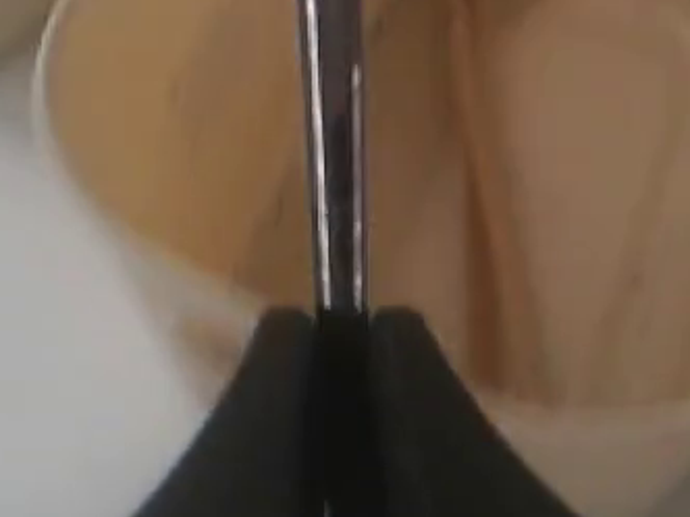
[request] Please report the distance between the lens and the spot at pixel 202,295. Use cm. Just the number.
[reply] 22.7
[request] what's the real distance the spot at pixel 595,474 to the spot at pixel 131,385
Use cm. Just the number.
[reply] 21.3
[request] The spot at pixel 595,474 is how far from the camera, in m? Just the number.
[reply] 0.219
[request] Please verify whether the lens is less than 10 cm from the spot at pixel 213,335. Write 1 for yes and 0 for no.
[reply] 0
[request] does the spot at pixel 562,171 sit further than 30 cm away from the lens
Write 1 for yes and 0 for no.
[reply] 1
